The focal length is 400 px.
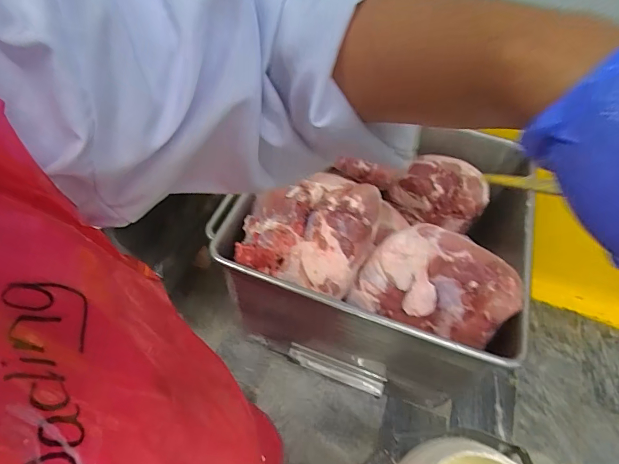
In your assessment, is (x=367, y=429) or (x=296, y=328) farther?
(x=367, y=429)

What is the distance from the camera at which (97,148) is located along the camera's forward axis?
20.7 centimetres

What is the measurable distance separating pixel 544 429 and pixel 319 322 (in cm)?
95.6

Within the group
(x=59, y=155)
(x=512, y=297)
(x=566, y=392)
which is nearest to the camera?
(x=59, y=155)

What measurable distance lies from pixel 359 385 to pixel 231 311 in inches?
23.94

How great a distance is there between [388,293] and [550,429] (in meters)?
0.931

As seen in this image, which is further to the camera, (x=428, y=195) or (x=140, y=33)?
(x=428, y=195)

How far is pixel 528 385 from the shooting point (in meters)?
1.406

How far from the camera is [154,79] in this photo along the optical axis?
0.733ft

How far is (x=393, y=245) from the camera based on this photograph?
2.767 feet

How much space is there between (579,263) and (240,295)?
4.728 ft

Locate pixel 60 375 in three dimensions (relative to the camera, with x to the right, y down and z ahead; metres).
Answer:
(-0.114, 0.066, 0.180)

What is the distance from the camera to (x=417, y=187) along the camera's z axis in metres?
1.114

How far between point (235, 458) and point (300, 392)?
980 millimetres

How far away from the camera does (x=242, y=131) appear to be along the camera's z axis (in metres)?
0.276

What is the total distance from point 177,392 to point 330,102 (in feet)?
0.719

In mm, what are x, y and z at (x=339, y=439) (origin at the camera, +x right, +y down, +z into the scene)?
(94, 661, 1255)

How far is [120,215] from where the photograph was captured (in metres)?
0.309

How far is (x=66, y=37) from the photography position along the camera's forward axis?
174 mm

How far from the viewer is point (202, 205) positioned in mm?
1345

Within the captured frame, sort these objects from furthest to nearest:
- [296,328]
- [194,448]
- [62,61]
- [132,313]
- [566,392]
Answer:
[566,392] > [296,328] > [194,448] > [132,313] > [62,61]

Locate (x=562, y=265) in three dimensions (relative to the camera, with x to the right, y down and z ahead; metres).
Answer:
(1.057, 0.139, 1.649)

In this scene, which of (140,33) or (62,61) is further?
(140,33)
